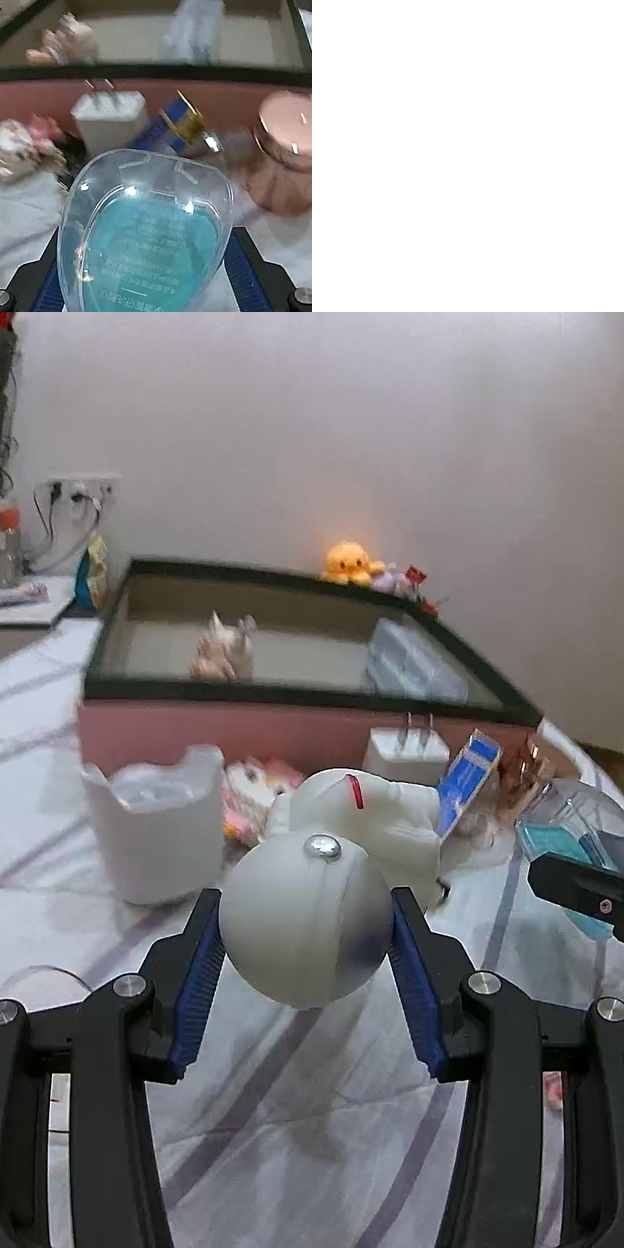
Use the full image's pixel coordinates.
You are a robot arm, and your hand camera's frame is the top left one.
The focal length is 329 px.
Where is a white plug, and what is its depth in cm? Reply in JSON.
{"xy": [110, 118], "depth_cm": 18.0}
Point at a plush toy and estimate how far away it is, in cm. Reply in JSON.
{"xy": [65, 41], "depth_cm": 27.1}
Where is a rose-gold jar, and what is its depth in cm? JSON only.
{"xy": [294, 156], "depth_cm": 14.1}
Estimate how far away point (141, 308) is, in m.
0.10
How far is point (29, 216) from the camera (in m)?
0.19
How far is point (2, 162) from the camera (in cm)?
20.8
